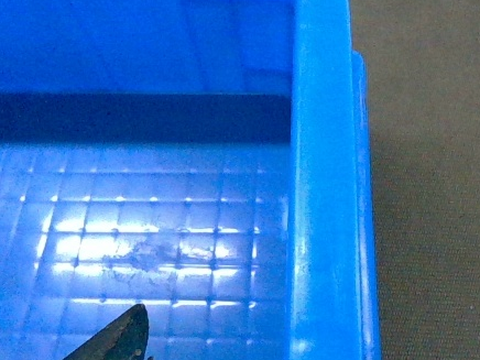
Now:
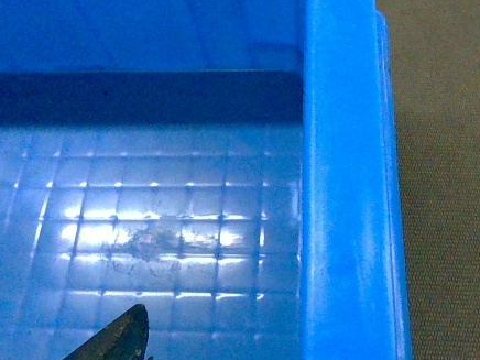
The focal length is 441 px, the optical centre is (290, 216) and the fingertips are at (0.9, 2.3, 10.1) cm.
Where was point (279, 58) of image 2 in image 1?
[271, 83]
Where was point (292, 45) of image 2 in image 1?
[283, 72]
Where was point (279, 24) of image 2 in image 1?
[272, 53]
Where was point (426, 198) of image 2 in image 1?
[408, 214]
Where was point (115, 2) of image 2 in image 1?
[120, 28]
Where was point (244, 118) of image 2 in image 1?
[239, 138]
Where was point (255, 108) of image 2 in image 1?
[250, 129]
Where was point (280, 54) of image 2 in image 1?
[272, 79]
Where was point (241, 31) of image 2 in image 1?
[237, 58]
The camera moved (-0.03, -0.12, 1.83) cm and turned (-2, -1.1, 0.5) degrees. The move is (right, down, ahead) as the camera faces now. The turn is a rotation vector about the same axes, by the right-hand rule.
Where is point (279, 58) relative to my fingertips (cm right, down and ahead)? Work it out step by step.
Same point in image 1: (271, 83)
Lens distortion: small
With the camera's turn undone = (271, 83) rotated by (2, 1.1, -0.5) degrees = (278, 66)
Disparity in y = 66 - 58 = 8 px, too small to triangulate
Estimated depth ≈ 27.4 cm
Right of the camera = (x - centre x) × depth / focal length = (279 - 290) × 27.4 / 441 = -0.7 cm
Down from the camera = (y - centre y) × depth / focal length = (58 - 216) × 27.4 / 441 = -9.8 cm
From the fingertips = (right, down, depth) - fingertips = (-0.7, -9.8, 27.4) - (0.9, 2.3, 10.1) = (-1.6, -12.1, 17.3) cm
Between the fingers? no
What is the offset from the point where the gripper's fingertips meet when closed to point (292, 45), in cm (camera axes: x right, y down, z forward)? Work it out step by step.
Same point in image 1: (283, 72)
Lens distortion: small, but the point shifts too little to triangulate reliably
Estimated depth ≈ 26.4 cm
Right of the camera = (x - centre x) × depth / focal length = (292 - 290) × 26.4 / 441 = 0.1 cm
Down from the camera = (y - centre y) × depth / focal length = (45 - 216) × 26.4 / 441 = -10.2 cm
From the fingertips = (right, down, depth) - fingertips = (0.1, -10.2, 26.4) - (0.9, 2.3, 10.1) = (-0.8, -12.5, 16.3) cm
Between the fingers? no
